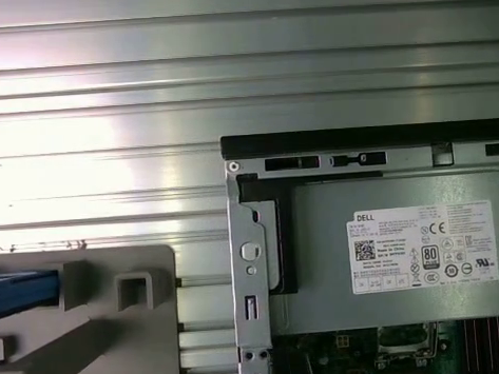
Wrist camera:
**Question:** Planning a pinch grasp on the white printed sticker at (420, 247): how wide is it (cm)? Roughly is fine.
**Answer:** 4 centimetres.

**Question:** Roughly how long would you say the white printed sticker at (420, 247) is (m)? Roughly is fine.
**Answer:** 0.08 metres.

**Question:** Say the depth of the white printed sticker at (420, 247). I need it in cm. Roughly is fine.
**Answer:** 22 centimetres.

